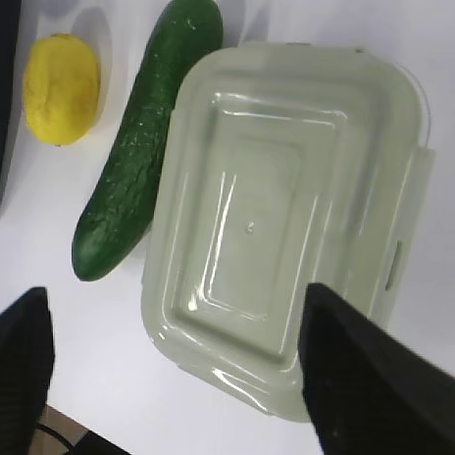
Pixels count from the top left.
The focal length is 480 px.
Prompt: From the middle of the image, which direction, right or left, should a sideways sweep go so that it reaches the border having never met the lemon?
Response: Right.

Prompt: If this picture were rotated 90 degrees counterclockwise, which of the cucumber or the lemon would be further left?
Response: The lemon.

